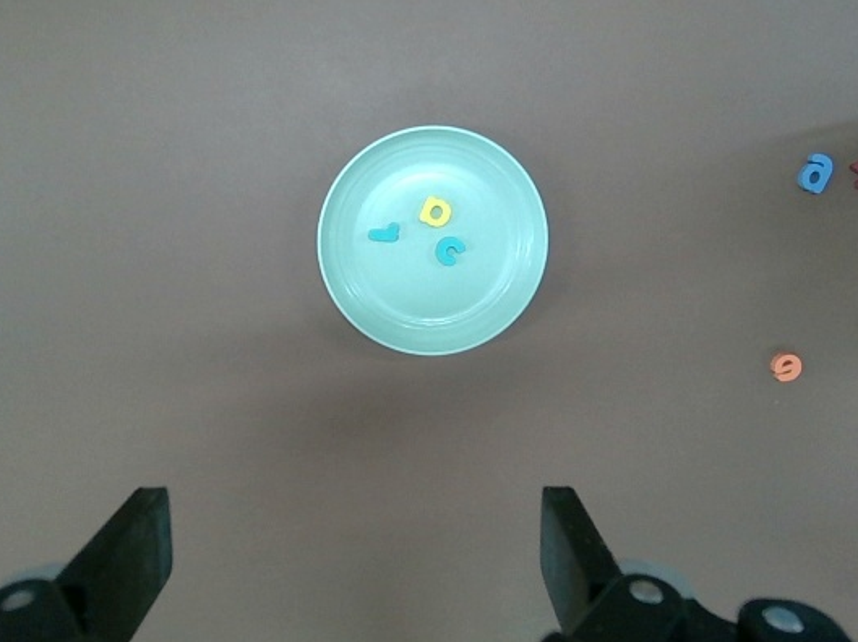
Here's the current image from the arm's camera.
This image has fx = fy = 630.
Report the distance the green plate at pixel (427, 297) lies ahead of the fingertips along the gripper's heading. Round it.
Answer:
0.40 m
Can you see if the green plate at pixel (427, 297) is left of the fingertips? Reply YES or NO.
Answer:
NO
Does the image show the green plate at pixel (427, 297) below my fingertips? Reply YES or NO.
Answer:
NO
